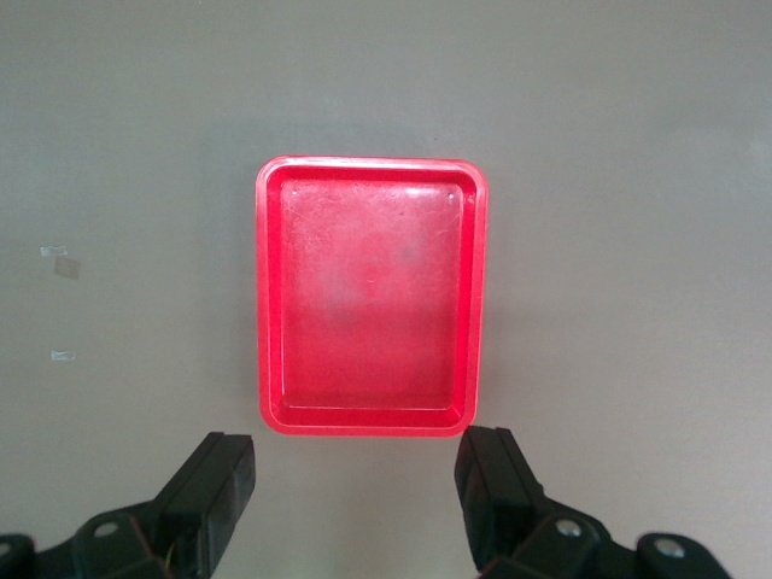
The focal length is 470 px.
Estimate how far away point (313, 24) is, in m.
0.531
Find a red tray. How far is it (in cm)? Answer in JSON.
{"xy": [370, 244], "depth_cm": 56.8}
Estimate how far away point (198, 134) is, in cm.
54.7
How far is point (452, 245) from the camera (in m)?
0.570
